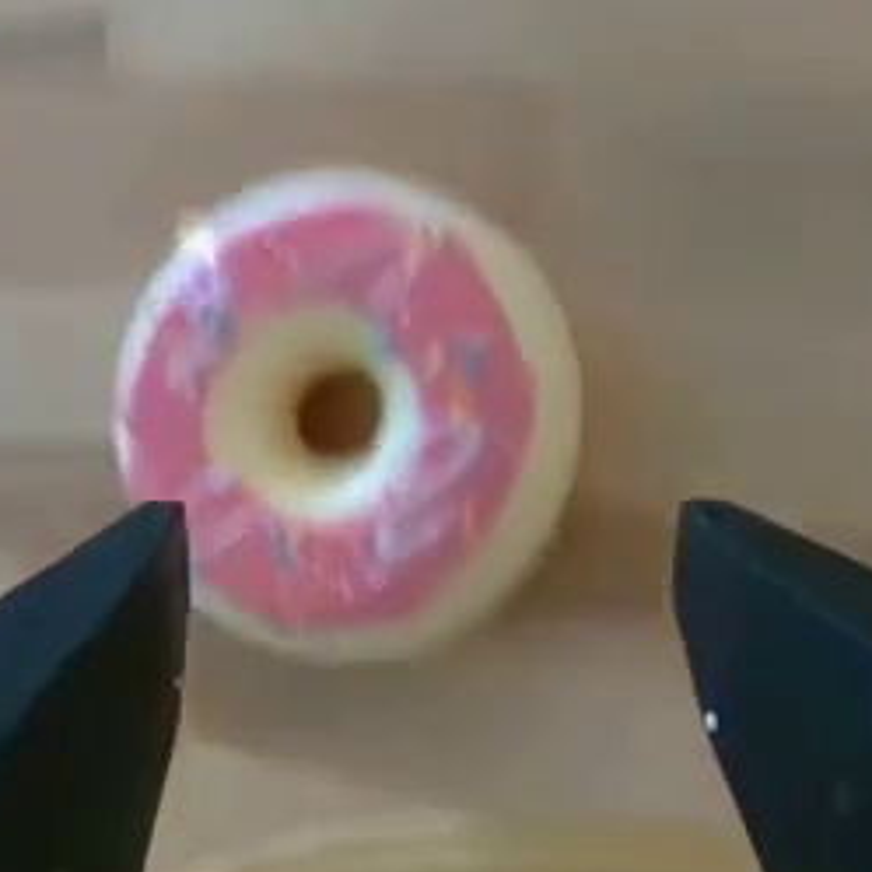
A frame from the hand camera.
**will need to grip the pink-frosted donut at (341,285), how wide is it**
~0.085 m.

